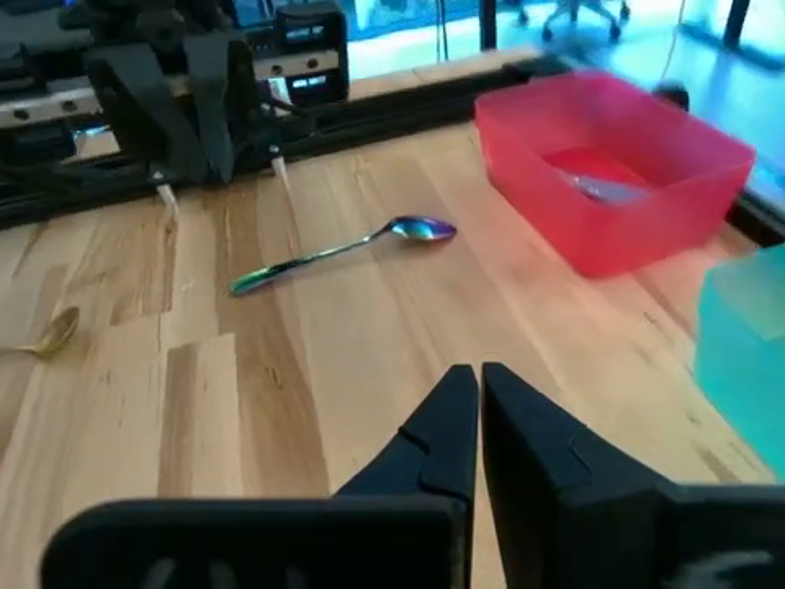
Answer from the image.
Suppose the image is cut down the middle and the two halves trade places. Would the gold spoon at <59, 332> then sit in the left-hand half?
No.
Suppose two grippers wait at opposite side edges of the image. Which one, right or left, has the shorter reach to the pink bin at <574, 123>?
Right.
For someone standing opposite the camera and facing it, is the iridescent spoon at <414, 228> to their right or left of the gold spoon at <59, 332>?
Left.
